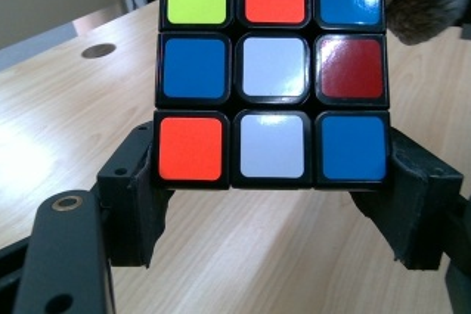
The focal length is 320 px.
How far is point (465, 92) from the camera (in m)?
0.305
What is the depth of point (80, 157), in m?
0.280
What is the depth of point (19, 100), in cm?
36.9
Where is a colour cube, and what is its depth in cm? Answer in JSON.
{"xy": [273, 103], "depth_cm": 8.5}
